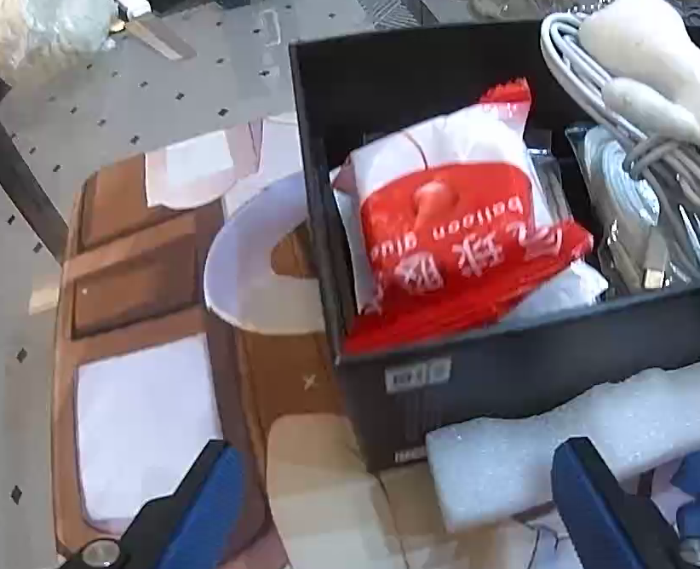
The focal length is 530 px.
What's the depth of the spot at pixel 271,339 in this frame? Answer: Its depth is about 179 millimeters.
Could you estimate how far the spot at pixel 519,230 is from the camera? Answer: I'd estimate 108 millimeters.
Which is closer to where the photo was taken from, the spot at pixel 543,169 or the spot at pixel 660,410? Answer: Should be the spot at pixel 660,410.
Could you work out the distance between the spot at pixel 575,485 and the spot at pixel 507,209? Answer: About 61 millimeters, straight-line.
